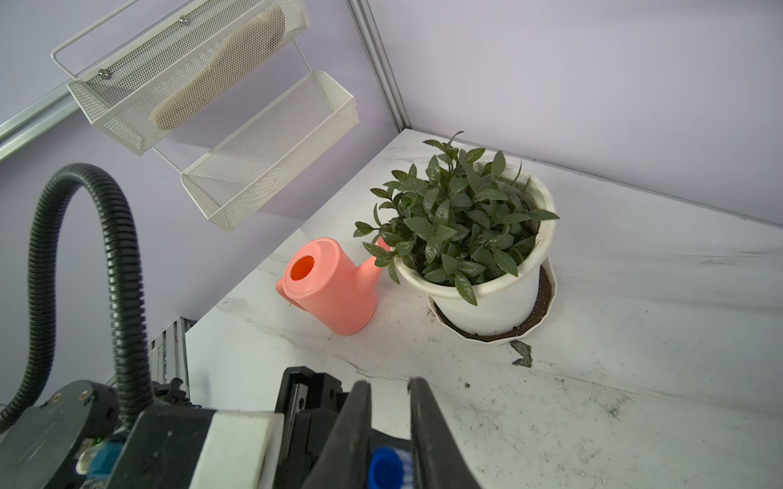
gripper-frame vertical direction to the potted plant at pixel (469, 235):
down
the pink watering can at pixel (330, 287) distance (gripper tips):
10.8in
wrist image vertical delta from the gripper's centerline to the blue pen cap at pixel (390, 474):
0.7in down
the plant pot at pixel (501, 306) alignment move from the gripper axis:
4.7in to the right; 3.9in down
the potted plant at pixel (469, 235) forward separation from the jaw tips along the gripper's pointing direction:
6.2in
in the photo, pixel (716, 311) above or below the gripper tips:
above
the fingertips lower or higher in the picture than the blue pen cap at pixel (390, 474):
higher
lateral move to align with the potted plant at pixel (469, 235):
3.0in to the right
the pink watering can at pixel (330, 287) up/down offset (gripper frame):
5.1in down
